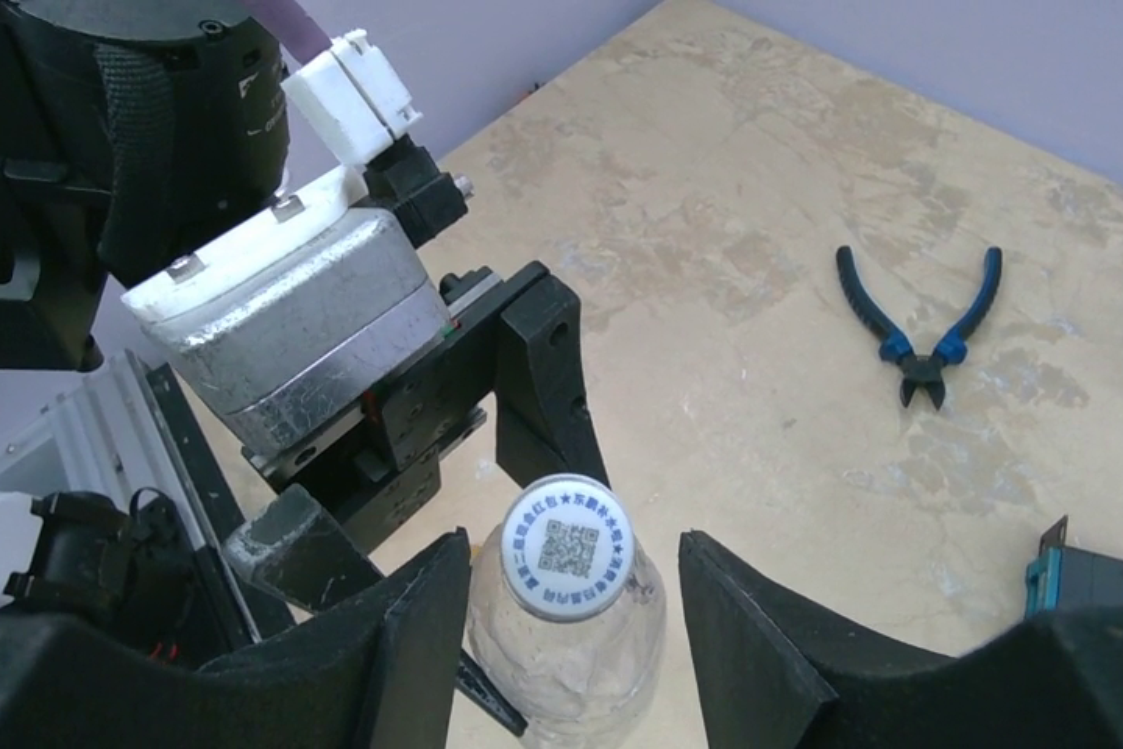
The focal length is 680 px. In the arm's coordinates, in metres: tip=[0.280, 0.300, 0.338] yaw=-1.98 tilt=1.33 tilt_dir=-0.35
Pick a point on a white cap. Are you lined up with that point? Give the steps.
White cap: at (570, 542)
Going straight down, the gripper lands at: (573, 549)
Gap right in the image ~ 0.000 m
Gap up in the image ~ 0.001 m
Image right, in the arm's axes = (cos(yaw), sin(yaw)) = (cos(-1.98), sin(-1.98)) = (-0.398, -0.917)
Image up, in the arm's axes = (-sin(yaw), cos(yaw)) = (0.917, -0.398)
Move = gap right * image right + gap up * image up = 0.000 * (-0.398, -0.917) + 0.001 * (0.917, -0.398) = (0.001, 0.000) m
Goal = tip + move = (0.280, 0.300) + (0.001, 0.000) = (0.281, 0.300) m
Length of the move = sqrt(0.001**2 + 0.000**2) = 0.001 m
Lined up (within 0.02 m)? 0.001 < 0.02, so yes
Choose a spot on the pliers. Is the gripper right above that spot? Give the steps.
Pliers: at (924, 375)
Going straight down, the gripper lands at: (573, 549)
Gap right in the image ~ 0.182 m
Gap up in the image ~ 0.211 m
Image right, in the arm's axes = (cos(yaw), sin(yaw)) = (cos(-1.98), sin(-1.98)) = (-0.398, -0.917)
Image up, in the arm's axes = (-sin(yaw), cos(yaw)) = (0.917, -0.398)
Move = gap right * image right + gap up * image up = 0.182 * (-0.398, -0.917) + 0.211 * (0.917, -0.398) = (0.121, -0.251) m
Goal = tip + move = (0.280, 0.300) + (0.121, -0.251) = (0.401, 0.049) m
Length of the move = sqrt(0.121**2 + (-0.251)**2) = 0.279 m
Lined up (within 0.02 m)? 0.279 >= 0.02, so no
